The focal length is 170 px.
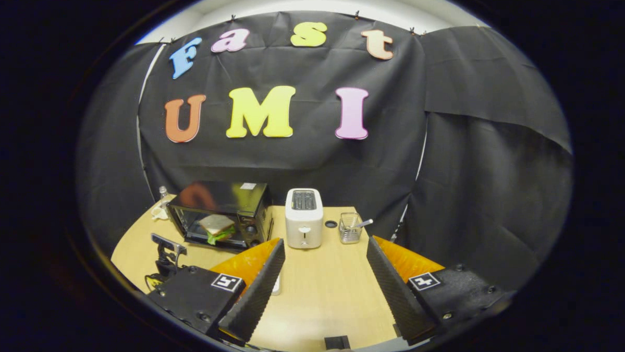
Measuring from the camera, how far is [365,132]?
804 millimetres

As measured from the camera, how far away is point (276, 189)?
2.889 feet

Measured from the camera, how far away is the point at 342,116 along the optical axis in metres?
0.778

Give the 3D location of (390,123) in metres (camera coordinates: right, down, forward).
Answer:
(0.419, -0.325, 0.795)

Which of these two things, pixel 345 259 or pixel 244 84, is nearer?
pixel 345 259

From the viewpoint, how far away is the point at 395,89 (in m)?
0.728

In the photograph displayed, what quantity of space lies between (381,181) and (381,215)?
0.264 meters

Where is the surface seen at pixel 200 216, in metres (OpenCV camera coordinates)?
(-0.469, 0.191, 0.566)

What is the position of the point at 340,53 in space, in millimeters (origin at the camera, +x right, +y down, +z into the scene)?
(142, -749, 660)

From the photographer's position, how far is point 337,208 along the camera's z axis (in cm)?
79.0

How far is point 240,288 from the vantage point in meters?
0.064

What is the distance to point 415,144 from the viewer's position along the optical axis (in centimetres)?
80.0

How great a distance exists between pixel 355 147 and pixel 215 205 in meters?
0.703

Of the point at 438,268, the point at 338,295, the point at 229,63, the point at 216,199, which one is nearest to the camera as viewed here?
the point at 438,268

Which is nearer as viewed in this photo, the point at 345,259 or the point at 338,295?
the point at 338,295

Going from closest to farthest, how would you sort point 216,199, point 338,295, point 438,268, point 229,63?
1. point 438,268
2. point 338,295
3. point 216,199
4. point 229,63

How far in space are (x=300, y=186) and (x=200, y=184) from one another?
0.505m

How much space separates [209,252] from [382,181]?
3.061 feet

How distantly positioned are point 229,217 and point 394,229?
3.394 ft

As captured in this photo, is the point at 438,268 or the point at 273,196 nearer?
the point at 438,268

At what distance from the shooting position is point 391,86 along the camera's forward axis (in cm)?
71.4

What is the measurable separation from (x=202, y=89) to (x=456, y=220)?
1.547 meters

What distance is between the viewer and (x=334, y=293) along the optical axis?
35.0 centimetres
